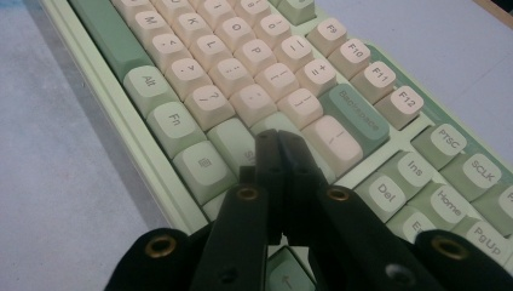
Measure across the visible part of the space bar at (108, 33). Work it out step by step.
Real size ≈ 1.7 cm
Edges: (96, 42), (124, 23)
Size in the image = sqrt((124 - 96)^2 + (42 - 23)^2) = 34 px
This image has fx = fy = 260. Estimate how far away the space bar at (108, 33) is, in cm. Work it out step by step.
Distance from the camera = focal length * real size / size in the image = 260 * 1.7 / 34 = 13.0 cm
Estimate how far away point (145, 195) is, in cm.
12.1
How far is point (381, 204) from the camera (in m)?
0.110
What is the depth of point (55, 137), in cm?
12.5
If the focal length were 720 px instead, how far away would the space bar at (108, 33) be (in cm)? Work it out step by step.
Distance from the camera = focal length * real size / size in the image = 720 * 1.7 / 34 = 36.0 cm
